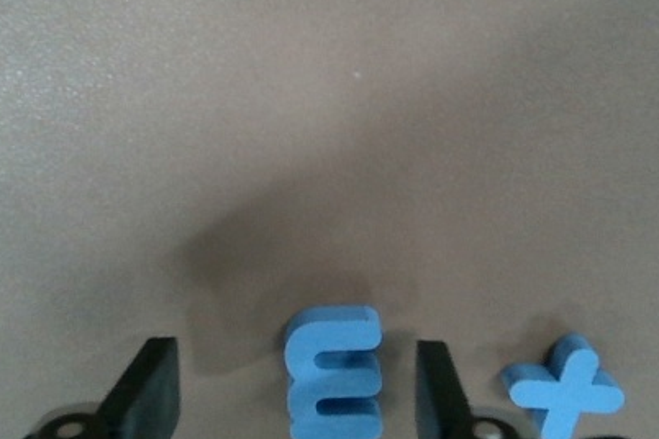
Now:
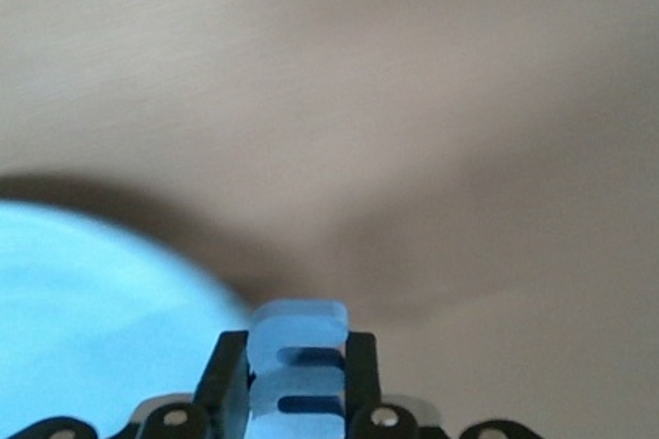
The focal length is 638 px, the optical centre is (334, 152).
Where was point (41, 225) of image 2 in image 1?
out of view
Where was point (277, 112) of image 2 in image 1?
out of view
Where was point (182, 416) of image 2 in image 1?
on the gripper
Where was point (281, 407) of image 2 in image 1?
moved
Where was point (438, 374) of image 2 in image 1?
out of view
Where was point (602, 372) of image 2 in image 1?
out of view
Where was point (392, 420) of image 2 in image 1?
on the gripper
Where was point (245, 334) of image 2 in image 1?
on the gripper
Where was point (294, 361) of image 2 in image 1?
moved
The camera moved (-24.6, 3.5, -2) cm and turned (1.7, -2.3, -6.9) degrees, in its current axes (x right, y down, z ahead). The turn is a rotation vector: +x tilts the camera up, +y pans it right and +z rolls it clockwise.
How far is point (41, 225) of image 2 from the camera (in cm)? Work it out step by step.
Match in image 1: out of view, so can't triangulate
Depth by eye ≈ 17.5 cm
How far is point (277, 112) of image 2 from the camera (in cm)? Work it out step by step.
Match in image 1: out of view, so can't triangulate
Depth by eye ≈ 19.1 cm
